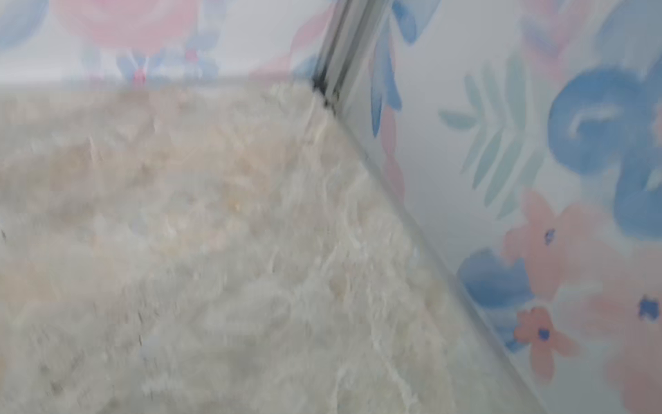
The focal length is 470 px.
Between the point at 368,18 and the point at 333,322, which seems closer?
the point at 333,322

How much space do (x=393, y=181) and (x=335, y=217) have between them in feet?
0.401

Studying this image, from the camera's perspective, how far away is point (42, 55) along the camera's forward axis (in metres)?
0.397

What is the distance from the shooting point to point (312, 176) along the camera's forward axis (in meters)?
0.412

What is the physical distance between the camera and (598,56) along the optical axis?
340 millimetres

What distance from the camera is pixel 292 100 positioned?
47.6cm

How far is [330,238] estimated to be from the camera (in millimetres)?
371

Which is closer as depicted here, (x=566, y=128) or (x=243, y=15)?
(x=566, y=128)

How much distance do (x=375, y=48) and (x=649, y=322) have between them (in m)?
0.307

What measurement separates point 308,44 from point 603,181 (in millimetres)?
318

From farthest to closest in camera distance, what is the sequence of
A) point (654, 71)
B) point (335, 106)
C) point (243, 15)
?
point (335, 106) > point (243, 15) > point (654, 71)

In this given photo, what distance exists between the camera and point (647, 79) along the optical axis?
0.317m

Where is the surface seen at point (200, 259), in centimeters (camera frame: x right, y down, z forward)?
(-8.9, 3.4, 31.1)

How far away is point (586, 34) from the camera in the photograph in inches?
13.62

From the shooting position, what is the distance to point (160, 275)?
29.1 cm

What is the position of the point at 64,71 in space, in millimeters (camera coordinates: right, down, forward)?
(-243, -120, 386)

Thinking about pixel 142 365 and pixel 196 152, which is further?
pixel 196 152

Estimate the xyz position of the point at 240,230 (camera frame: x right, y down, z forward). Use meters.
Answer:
(-0.068, 0.017, 0.342)

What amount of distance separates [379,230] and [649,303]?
15.4 centimetres

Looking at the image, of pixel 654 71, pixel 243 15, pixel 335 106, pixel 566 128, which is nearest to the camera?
pixel 654 71

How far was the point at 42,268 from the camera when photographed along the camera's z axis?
10.20 inches

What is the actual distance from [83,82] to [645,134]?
39.2cm

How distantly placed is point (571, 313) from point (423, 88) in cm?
20.3
